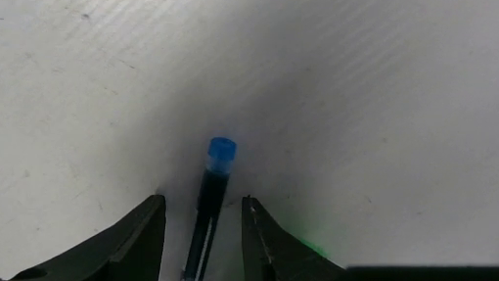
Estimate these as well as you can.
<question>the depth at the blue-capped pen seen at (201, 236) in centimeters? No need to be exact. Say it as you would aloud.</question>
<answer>Fifteen centimetres.</answer>
